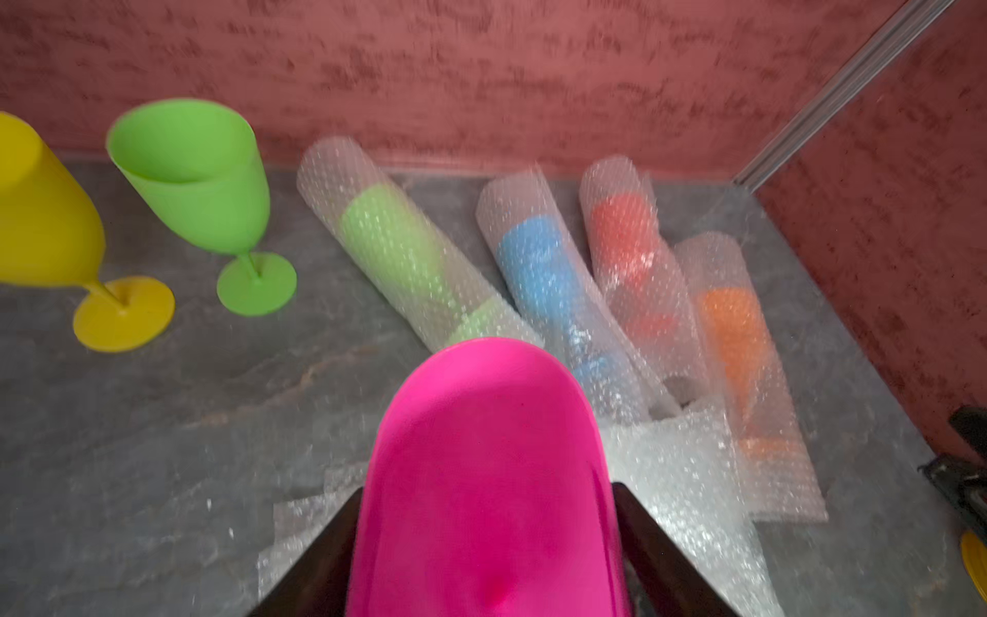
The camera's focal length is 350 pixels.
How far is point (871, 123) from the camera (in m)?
0.56
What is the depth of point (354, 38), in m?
0.38
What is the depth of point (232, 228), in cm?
26.4
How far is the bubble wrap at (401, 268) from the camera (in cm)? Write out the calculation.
True size: about 8.4 cm
Edge pixels: (379, 290), (441, 232)
Size in pixels = sqrt((441 - 379)^2 + (290 - 232)^2) = 85 px
Distance from the camera = focal length * true size / size in pixels = 350 * 8.4 / 85 = 34.6 cm
